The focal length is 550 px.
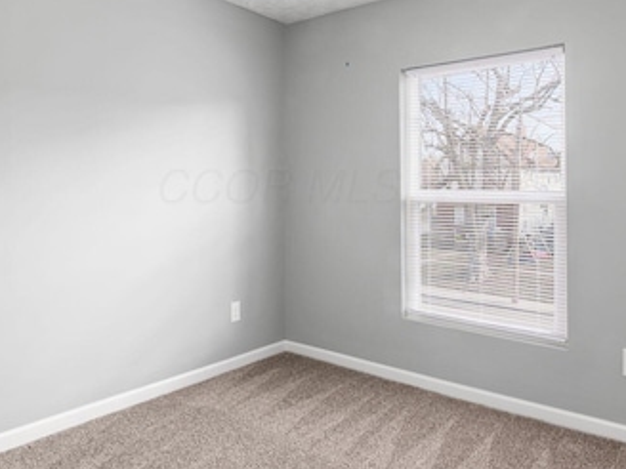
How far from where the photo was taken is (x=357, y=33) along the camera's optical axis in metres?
3.61

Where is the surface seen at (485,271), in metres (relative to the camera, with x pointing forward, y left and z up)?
(3.30, -0.99, -0.20)

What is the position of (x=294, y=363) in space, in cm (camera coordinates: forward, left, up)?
(390, 14, -87)

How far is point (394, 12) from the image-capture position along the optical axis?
344 centimetres

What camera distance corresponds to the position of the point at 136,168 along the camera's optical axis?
303cm

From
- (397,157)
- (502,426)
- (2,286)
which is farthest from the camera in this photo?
(397,157)

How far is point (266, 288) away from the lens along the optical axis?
3997 mm

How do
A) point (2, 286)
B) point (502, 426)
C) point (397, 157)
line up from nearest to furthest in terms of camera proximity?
1. point (2, 286)
2. point (502, 426)
3. point (397, 157)

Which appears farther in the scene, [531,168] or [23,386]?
[531,168]

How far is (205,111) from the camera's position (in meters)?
3.41

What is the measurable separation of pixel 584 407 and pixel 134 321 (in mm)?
2394

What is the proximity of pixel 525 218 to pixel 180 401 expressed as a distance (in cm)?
218

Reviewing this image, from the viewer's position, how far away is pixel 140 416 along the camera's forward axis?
2950mm

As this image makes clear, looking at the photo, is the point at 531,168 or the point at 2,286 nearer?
the point at 2,286

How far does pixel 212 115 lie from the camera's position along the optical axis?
346 cm

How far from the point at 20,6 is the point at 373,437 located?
105 inches

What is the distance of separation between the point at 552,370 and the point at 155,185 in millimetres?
2375

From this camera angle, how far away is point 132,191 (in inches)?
119

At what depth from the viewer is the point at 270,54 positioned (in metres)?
3.88

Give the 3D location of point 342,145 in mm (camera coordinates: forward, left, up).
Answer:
(3737, -191, 616)

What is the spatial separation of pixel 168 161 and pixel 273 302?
138 centimetres

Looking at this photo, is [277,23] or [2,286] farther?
[277,23]

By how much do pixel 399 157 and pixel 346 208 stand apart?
519 millimetres
